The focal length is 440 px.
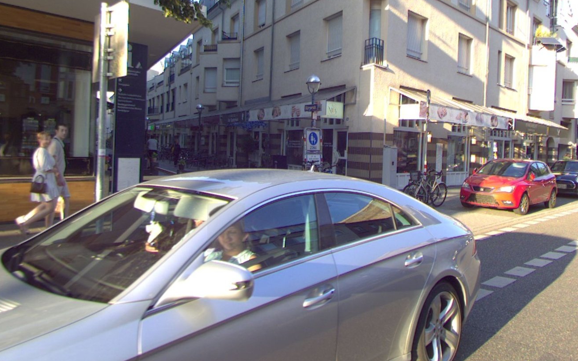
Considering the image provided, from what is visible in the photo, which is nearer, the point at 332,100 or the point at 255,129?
the point at 332,100

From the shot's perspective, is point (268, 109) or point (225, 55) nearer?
point (268, 109)

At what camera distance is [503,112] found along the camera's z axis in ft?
61.1

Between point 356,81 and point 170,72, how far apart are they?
34.2m

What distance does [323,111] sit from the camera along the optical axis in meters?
14.9

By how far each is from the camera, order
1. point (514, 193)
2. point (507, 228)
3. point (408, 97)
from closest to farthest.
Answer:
point (507, 228), point (514, 193), point (408, 97)

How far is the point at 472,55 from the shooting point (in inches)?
762

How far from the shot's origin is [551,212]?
11.9 m

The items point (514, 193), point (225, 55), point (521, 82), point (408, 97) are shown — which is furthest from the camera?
point (225, 55)

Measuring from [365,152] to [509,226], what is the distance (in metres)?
6.21

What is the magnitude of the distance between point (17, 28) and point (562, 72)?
1208 inches

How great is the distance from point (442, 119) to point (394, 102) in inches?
100

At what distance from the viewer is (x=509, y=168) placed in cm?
1230

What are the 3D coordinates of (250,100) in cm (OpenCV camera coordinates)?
(-214, -428, 2423)

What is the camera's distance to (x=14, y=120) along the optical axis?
736 inches

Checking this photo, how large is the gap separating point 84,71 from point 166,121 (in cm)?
3072

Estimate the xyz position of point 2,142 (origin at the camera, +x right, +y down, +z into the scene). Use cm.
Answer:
(-1202, -156, 1859)

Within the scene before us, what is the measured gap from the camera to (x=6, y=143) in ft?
61.2

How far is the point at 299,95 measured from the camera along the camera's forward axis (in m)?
19.3

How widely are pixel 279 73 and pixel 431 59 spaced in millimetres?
7280

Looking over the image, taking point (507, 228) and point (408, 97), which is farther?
point (408, 97)

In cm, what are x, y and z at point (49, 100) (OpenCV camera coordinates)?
(-779, -251, 1427)

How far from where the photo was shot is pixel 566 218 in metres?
10.5
